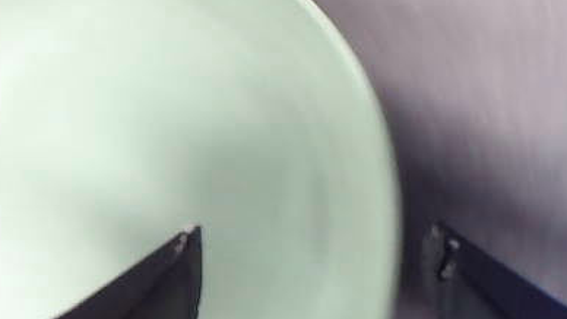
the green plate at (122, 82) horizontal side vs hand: Left
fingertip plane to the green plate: 10.7 centimeters
